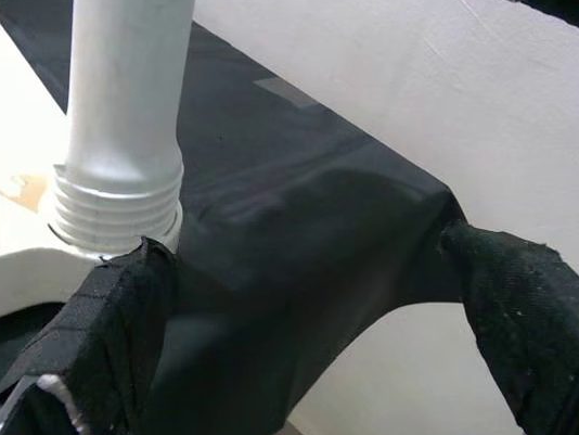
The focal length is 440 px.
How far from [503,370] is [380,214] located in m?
0.230

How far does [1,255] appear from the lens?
15.9cm

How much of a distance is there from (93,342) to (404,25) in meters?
0.465

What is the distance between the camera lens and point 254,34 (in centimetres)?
57.1

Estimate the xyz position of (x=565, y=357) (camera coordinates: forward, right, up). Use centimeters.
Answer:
(6.6, 4.1, -2.1)

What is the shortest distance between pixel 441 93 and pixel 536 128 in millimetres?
97

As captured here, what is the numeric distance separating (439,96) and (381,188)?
0.182m

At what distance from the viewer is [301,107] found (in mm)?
402

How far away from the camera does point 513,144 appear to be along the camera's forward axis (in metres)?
0.432

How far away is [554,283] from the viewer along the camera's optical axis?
0.241 feet

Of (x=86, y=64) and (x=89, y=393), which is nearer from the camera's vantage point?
(x=89, y=393)

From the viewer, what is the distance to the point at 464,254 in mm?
97

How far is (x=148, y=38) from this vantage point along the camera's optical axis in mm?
149

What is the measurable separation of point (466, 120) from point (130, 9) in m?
0.389

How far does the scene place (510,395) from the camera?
79 millimetres

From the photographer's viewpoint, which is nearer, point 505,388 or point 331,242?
point 505,388

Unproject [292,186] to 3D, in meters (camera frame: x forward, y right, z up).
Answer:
(0.305, 0.002, 0.022)

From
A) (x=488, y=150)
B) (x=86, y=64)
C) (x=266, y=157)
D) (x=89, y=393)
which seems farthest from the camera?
(x=488, y=150)

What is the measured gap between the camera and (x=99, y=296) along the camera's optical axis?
0.074m

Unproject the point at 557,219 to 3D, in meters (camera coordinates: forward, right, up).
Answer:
(0.436, 0.266, -0.002)

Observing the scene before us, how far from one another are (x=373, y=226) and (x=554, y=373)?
0.753 feet

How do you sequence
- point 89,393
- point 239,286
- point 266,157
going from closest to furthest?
point 89,393, point 239,286, point 266,157
